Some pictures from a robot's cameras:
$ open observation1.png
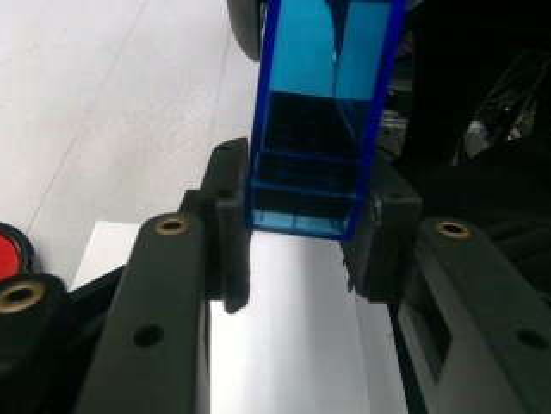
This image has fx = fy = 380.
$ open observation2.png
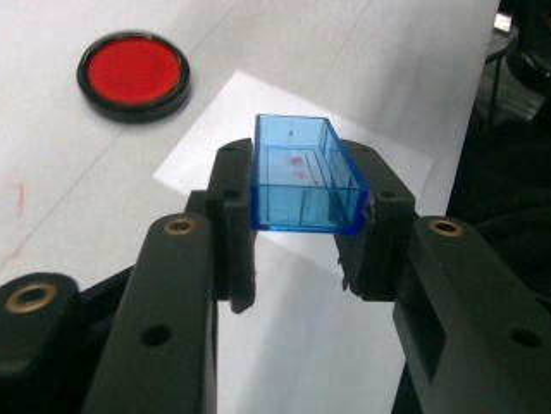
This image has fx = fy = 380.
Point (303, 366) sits 0.181 m from the camera.
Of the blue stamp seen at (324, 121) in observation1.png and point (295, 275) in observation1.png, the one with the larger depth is point (295, 275) in observation1.png.
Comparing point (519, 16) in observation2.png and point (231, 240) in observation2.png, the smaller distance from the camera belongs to point (231, 240) in observation2.png.
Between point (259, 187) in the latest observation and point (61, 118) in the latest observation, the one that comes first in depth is point (259, 187) in the latest observation.
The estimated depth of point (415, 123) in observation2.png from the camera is 0.266 m.
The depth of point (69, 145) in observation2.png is 0.217 m.
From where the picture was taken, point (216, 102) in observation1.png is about 0.295 m away.
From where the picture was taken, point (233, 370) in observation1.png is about 0.172 m away.
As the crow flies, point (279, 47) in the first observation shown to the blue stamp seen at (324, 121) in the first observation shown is 0.021 m.
